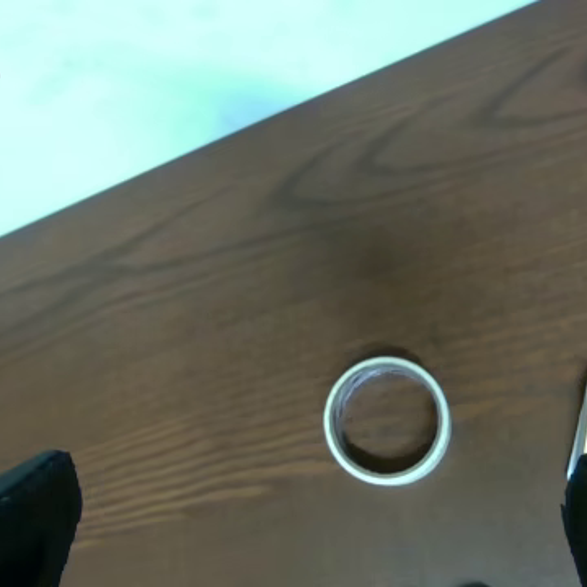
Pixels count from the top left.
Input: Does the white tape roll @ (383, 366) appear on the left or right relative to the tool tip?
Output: Right.
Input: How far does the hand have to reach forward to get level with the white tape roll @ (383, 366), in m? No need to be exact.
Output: 0.26 m.
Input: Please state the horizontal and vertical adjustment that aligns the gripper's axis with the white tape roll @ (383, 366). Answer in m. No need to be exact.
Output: Right: 0.05 m; down: 0.15 m.
